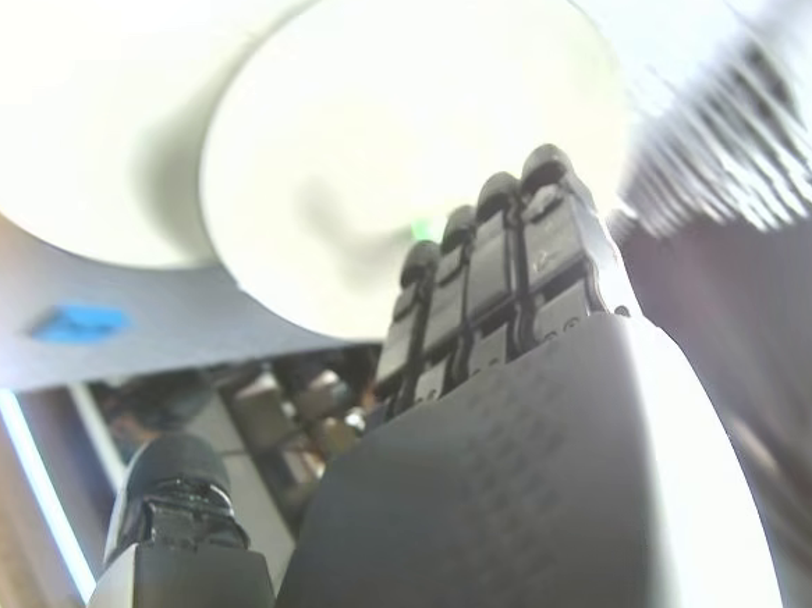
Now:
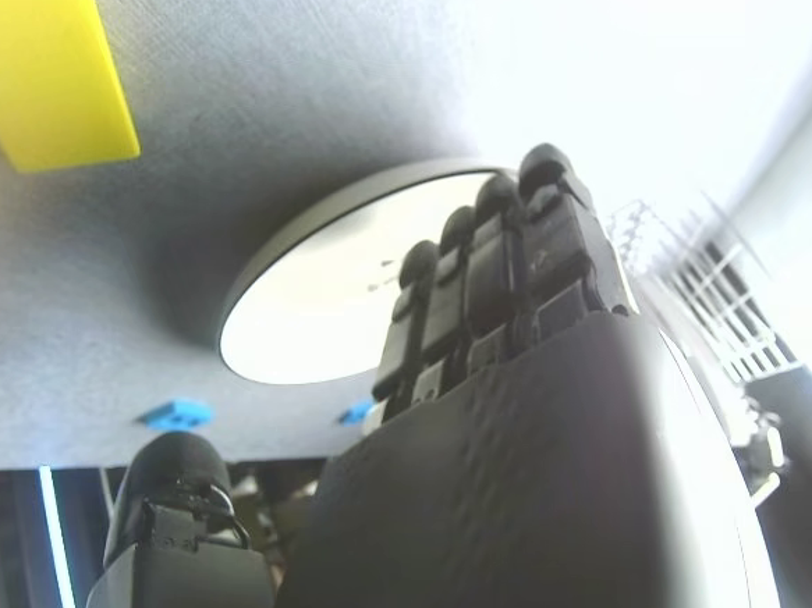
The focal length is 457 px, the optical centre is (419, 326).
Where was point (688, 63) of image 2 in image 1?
out of view
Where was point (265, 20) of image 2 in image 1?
out of view
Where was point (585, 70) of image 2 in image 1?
out of view
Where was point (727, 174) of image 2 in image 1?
out of view
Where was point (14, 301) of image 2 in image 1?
out of view
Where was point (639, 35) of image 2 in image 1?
out of view
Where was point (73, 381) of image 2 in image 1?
out of view
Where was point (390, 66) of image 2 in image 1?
out of view
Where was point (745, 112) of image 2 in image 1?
out of view
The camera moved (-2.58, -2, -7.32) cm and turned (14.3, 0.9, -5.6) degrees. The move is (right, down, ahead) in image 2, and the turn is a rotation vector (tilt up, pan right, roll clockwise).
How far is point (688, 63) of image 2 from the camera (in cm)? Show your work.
Match in image 1: out of view, so can't triangulate
Depth: about 22.9 cm
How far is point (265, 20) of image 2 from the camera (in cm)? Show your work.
Match in image 1: out of view, so can't triangulate
Depth: about 12.4 cm
